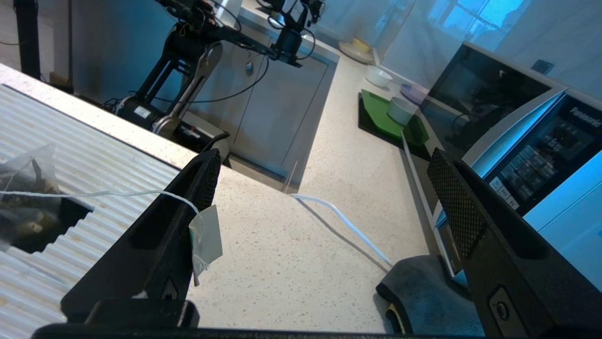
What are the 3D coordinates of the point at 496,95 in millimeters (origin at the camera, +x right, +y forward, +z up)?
(304, 472, 116)

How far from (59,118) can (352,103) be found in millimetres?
708

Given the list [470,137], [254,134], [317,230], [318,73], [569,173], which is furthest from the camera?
[254,134]

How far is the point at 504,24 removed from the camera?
1.248 metres

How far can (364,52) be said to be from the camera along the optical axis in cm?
156.0

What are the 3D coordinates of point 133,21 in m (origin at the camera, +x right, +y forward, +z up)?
(-0.772, 1.353, 0.665)

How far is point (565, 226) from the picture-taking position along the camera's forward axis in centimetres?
33.5

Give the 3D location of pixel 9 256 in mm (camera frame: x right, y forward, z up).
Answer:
(-108, 109, -32)

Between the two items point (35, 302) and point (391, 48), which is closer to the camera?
point (35, 302)

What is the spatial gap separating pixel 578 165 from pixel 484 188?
30.1 centimetres

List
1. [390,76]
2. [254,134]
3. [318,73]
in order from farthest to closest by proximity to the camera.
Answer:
1. [254,134]
2. [318,73]
3. [390,76]

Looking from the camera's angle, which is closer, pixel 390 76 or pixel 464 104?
pixel 464 104

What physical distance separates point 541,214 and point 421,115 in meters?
0.424

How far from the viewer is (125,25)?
4.483 feet

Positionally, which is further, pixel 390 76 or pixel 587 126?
pixel 390 76

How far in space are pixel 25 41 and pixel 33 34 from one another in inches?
1.51

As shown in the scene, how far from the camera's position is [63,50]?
4.879 feet

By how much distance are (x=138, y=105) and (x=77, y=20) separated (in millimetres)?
758

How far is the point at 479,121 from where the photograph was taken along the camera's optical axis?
1.598 ft

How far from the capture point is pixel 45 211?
0.127 m

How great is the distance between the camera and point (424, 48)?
1.333 meters

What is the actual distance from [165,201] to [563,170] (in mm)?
392

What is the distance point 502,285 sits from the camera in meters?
0.079
